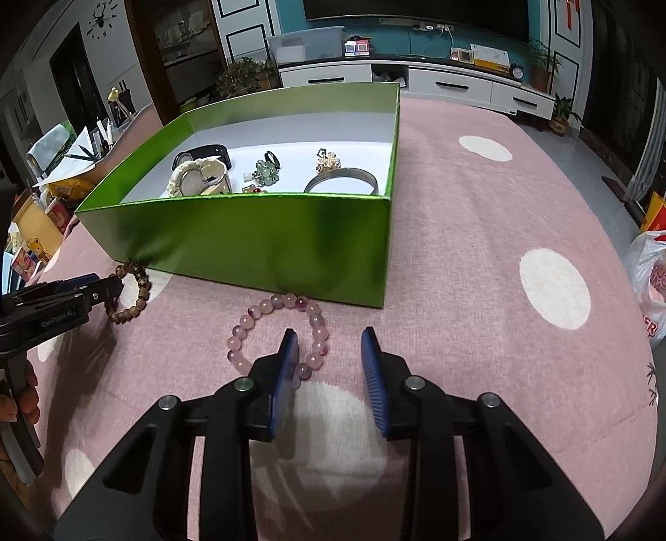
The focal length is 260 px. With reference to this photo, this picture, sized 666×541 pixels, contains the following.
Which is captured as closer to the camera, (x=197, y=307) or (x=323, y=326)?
(x=323, y=326)

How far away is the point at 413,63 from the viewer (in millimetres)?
1157

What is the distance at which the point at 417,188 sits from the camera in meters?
0.20

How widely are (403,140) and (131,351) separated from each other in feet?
1.10

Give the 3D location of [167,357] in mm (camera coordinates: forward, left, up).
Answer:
(134, 104, -56)

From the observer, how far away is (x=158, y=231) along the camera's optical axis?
129mm

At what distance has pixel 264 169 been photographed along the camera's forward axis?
8.85 inches

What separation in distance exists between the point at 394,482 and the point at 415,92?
184.7cm

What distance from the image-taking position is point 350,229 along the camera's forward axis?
0.312 feet

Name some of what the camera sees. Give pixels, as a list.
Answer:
- pink bead bracelet (279, 333)

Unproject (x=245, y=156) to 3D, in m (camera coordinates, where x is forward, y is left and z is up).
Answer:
(0.278, 0.102, 0.138)

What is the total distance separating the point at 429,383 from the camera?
0.07 metres

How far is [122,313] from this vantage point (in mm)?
154

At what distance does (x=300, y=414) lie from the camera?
11.0 centimetres

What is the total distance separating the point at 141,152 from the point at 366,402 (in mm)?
323

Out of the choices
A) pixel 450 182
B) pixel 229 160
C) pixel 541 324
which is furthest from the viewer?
pixel 229 160

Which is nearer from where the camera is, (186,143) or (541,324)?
(541,324)

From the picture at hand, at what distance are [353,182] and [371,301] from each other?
118 mm
